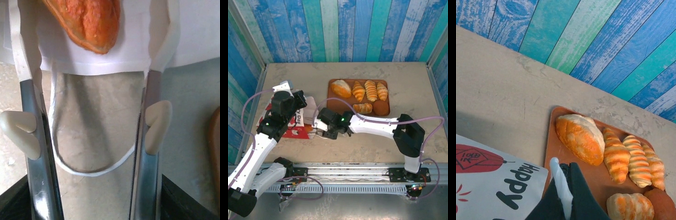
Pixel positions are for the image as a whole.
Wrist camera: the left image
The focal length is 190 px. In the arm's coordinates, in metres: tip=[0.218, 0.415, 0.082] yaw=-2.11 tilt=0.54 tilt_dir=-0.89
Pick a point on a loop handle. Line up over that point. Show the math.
Loop handle: at (82, 173)
Spot straight below the gripper: (77, 154)
Offset right in the image ≈ 0.004 m
Offset up in the image ≈ -0.018 m
Image right, in the arm's axes = (cos(yaw), sin(yaw)) = (cos(-2.11), sin(-2.11)) = (-0.513, -0.858)
Image up, in the arm's axes = (-sin(yaw), cos(yaw)) = (0.858, -0.513)
Move = offset right × image right + offset up × image up = 0.004 × (-0.513, -0.858) + (-0.018) × (0.858, -0.513) = (-0.017, 0.006) m
Target = tip + move = (0.218, 0.415) + (-0.017, 0.006) = (0.201, 0.421) m
Distance to move = √((-0.017)² + 0.006²) = 0.018 m
Already lined up (within 0.02 m)? 0.018 < 0.02, so yes
